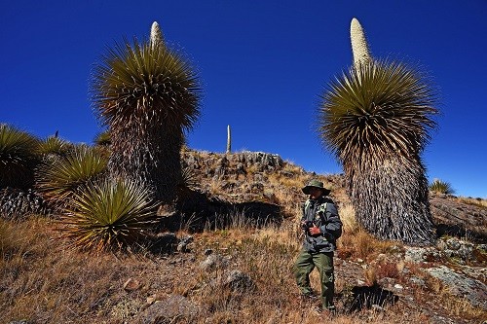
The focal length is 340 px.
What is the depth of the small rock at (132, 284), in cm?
517.2
